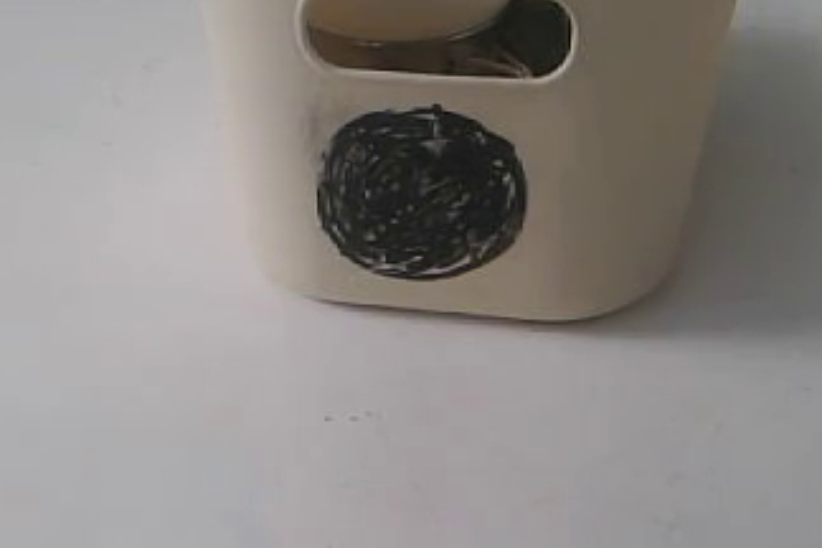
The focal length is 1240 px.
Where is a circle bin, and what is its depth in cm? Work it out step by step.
Location: (518, 199)
Opposite edges: (219, 79), (716, 79)
Size in pixels = 716 - 219 = 497 px
Real size ≈ 15.0 cm
Distance from the camera = focal length × real size / size in pixels = 1240 × 15.0 / 497 = 37.4 cm
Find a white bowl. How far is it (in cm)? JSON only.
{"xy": [384, 16], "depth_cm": 37.6}
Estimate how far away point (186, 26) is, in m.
0.643
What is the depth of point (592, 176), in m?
0.377
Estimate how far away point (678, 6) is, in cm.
34.3
